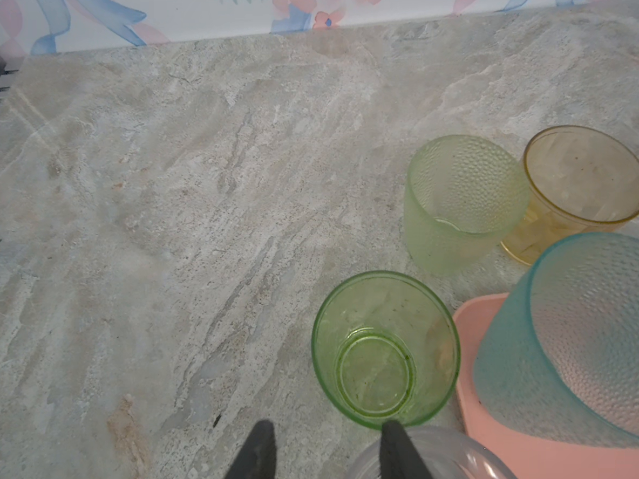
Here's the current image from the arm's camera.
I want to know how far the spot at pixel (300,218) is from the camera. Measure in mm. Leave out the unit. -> 314
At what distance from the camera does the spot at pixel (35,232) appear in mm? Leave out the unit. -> 324
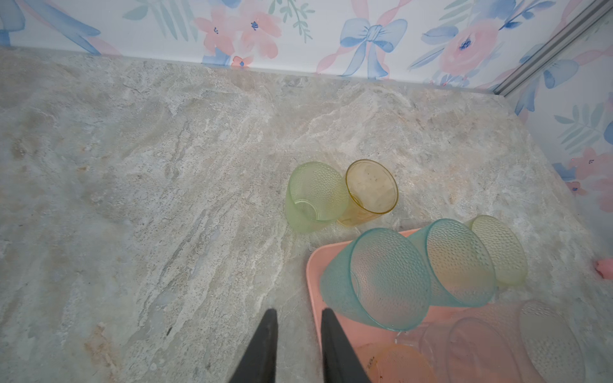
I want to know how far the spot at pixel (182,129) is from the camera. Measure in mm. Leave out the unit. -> 331
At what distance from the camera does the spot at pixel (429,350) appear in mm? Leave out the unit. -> 209
